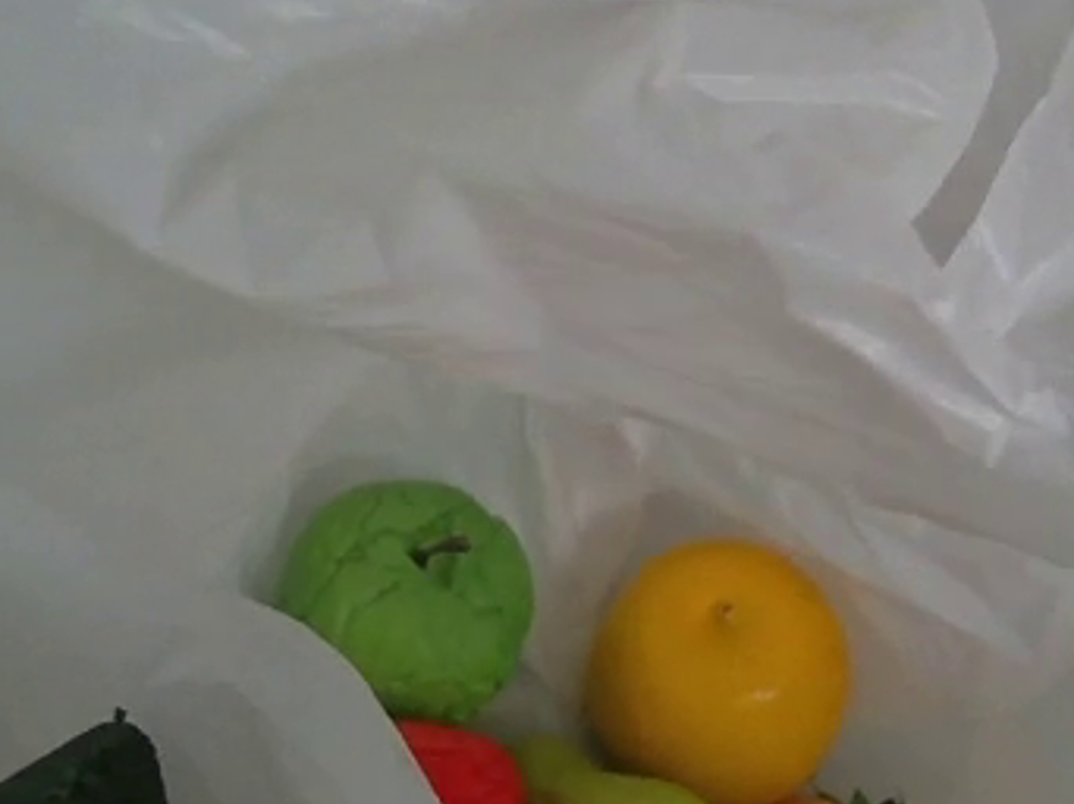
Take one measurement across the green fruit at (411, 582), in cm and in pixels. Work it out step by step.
True size ~ 6.5 cm
Edges: (329, 505), (510, 676)
Size in the image = sqrt((510 - 329)**2 + (676 - 505)**2) = 249 px
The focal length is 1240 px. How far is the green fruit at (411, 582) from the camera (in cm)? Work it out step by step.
Distance from the camera = focal length * true size / size in the image = 1240 * 6.5 / 249 = 32.4 cm
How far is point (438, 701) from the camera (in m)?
0.315
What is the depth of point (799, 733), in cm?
33.9
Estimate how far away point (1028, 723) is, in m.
0.330
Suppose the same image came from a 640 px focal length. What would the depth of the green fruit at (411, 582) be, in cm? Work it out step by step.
Distance from the camera = focal length * true size / size in the image = 640 * 6.5 / 249 = 16.7 cm
